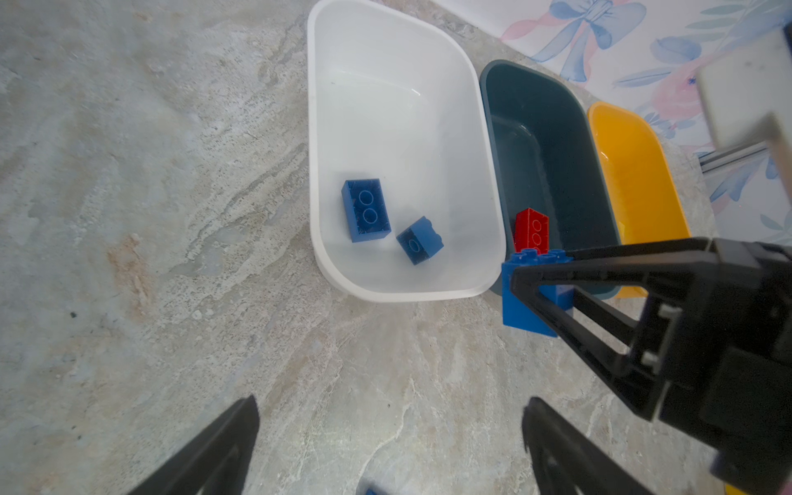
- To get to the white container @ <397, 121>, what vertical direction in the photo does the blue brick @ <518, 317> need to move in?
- up
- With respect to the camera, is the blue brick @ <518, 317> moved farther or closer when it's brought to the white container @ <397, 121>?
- farther
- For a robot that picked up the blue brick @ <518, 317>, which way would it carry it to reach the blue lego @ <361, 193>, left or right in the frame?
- left
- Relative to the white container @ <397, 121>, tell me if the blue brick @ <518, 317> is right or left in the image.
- right
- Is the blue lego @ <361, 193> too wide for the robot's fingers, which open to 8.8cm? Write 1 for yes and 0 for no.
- 0
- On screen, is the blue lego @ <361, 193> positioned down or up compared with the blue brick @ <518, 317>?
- up
